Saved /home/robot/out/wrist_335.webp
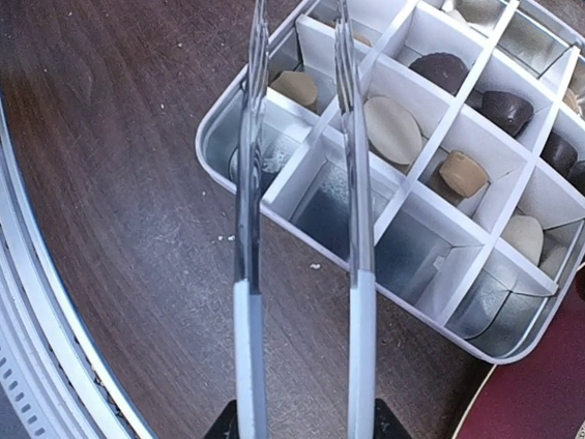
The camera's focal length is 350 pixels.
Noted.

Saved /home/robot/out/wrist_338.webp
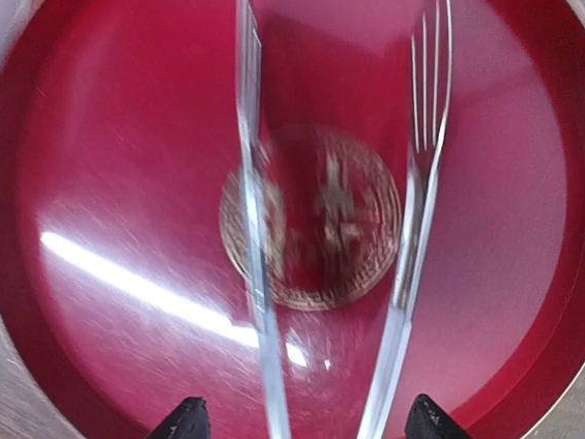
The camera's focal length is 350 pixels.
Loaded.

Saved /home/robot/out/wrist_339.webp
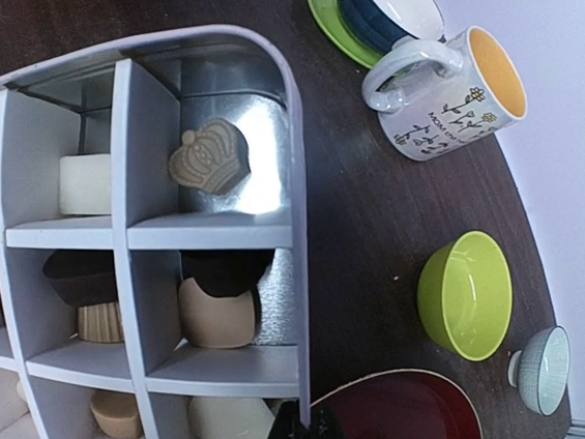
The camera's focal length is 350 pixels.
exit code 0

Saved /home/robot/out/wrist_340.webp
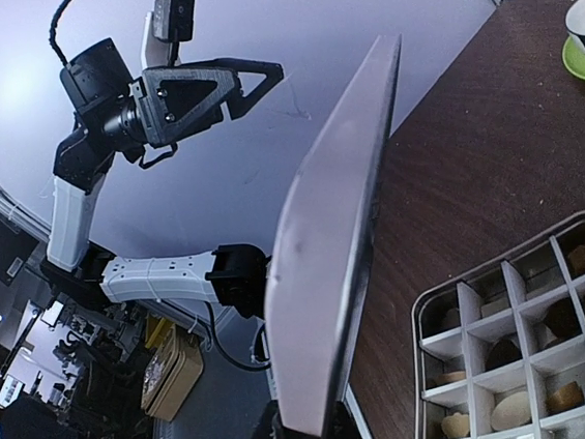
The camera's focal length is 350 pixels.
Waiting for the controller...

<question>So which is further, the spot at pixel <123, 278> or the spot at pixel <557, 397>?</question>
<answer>the spot at pixel <123, 278></answer>
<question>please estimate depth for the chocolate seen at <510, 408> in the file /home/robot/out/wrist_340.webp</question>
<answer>18.8 cm</answer>
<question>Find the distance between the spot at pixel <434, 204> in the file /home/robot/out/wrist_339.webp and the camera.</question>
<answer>33.5 cm</answer>
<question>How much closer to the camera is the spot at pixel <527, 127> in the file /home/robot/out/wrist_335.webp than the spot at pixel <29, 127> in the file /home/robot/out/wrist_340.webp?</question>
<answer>37.6 cm</answer>
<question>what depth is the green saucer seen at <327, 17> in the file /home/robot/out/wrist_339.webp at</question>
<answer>29.8 cm</answer>
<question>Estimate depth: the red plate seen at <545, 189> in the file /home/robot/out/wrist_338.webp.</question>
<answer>13.1 cm</answer>
